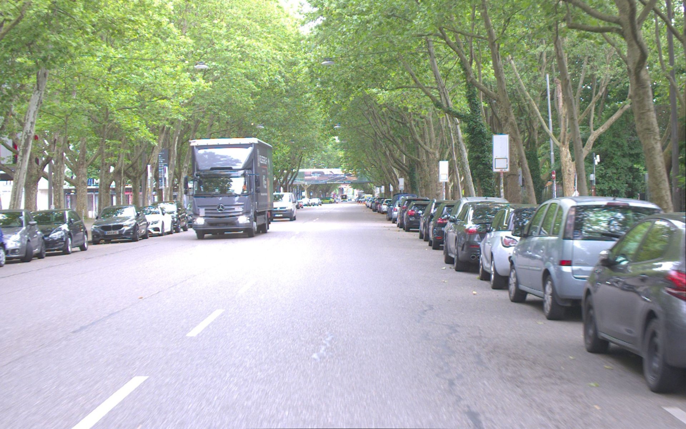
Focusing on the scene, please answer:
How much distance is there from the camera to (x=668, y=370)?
9.71m

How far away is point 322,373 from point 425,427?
257 centimetres

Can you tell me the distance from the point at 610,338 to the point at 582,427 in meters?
3.83

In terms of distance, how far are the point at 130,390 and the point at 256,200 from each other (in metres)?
37.3

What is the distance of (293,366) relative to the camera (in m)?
10.9

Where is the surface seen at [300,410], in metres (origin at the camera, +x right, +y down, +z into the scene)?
(-0.29, 1.41, 8.66)

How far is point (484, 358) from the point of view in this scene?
11886 millimetres

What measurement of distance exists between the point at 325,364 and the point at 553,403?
2.43 metres

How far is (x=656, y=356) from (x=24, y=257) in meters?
25.4

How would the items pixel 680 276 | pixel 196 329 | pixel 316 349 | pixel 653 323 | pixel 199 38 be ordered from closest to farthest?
pixel 680 276
pixel 653 323
pixel 316 349
pixel 196 329
pixel 199 38

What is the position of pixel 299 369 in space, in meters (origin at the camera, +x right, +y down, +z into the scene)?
(-0.37, 1.40, 10.86)

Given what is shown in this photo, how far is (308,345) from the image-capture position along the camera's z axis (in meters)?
12.6

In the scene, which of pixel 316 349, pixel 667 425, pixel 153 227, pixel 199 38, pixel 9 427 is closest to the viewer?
pixel 9 427

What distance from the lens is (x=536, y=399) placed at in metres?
9.41

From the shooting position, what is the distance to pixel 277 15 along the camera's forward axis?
73.4m

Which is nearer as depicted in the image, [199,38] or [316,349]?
[316,349]

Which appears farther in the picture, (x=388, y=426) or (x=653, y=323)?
(x=653, y=323)

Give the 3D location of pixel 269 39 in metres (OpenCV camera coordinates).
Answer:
(-4.48, -10.64, 76.70)

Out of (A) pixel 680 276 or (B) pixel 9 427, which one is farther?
(A) pixel 680 276

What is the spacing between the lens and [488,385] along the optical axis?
10025 mm

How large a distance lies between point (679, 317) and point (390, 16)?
29.6m

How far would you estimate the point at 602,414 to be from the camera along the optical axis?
29.1 feet

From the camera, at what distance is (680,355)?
9.42 meters
